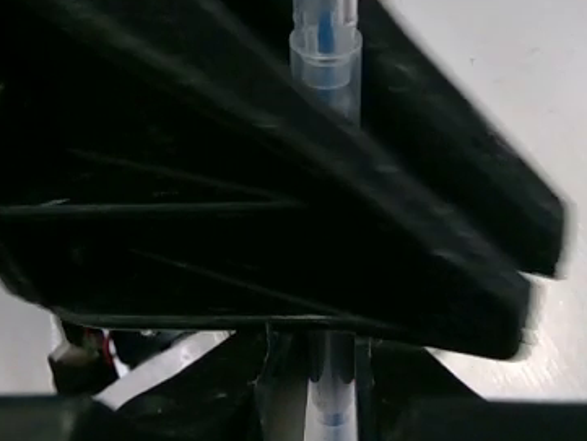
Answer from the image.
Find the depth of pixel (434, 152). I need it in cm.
Approximately 9.1 cm.

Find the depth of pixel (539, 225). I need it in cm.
Approximately 9.0 cm.

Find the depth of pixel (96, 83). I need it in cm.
Approximately 8.7 cm.

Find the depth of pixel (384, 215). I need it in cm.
Approximately 8.2 cm.

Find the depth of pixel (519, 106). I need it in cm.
Approximately 48.2 cm.

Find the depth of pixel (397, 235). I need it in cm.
Approximately 8.3 cm.

